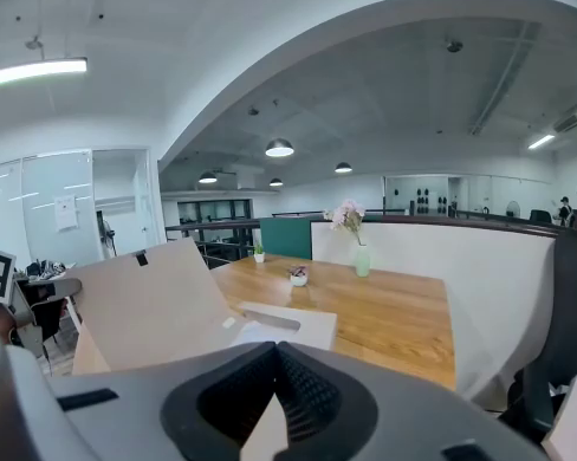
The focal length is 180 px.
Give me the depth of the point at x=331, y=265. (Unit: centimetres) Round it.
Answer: Maybe 81 cm.
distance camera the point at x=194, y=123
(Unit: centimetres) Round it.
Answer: Maybe 173 cm.
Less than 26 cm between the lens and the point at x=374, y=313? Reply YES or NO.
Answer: NO
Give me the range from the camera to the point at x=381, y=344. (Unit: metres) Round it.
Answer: That's 0.30 m.
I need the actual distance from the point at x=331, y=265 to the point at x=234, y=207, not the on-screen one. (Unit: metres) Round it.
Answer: 5.61 m or so.
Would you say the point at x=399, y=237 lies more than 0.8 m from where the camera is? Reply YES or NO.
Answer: NO
